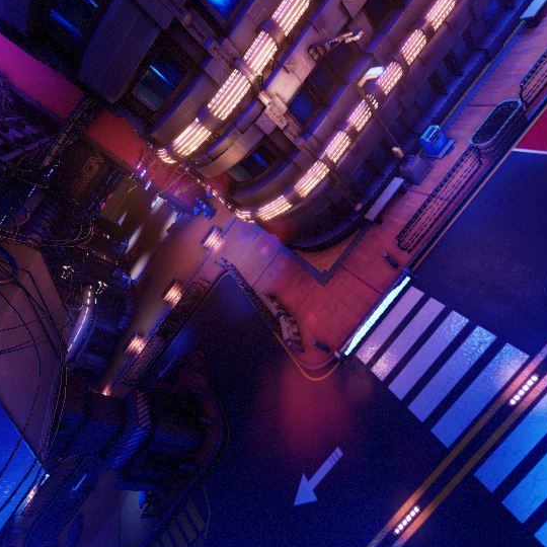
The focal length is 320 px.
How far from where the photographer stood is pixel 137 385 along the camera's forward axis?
89.7ft

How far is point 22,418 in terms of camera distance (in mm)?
11549

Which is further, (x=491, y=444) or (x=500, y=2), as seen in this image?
(x=500, y=2)

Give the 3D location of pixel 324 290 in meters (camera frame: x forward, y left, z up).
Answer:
(16.81, -2.69, -0.90)

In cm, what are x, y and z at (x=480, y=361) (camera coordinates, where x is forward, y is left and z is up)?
(1036, -682, -289)

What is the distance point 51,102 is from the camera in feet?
94.5

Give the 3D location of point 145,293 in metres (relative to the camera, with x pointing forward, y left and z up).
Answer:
(36.72, 14.25, -2.27)

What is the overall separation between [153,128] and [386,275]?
11977mm

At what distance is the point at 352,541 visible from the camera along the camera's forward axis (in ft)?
34.6

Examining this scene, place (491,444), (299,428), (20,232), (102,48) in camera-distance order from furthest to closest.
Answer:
(20,232), (299,428), (102,48), (491,444)

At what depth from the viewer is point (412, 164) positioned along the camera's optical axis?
15.2m

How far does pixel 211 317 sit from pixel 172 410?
7.38 metres

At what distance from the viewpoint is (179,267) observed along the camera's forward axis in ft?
108

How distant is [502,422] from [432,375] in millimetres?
2444

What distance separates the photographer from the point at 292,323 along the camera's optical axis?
16.7m

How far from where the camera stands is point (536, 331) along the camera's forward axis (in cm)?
967

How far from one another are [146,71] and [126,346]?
25.2 m

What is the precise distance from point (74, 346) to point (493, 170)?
3534cm

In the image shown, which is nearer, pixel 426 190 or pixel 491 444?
pixel 491 444

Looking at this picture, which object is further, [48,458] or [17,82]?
[17,82]

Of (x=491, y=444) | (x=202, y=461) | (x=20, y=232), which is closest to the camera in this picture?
(x=491, y=444)

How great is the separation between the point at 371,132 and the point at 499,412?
12.4 metres

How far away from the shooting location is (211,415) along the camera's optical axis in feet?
60.7
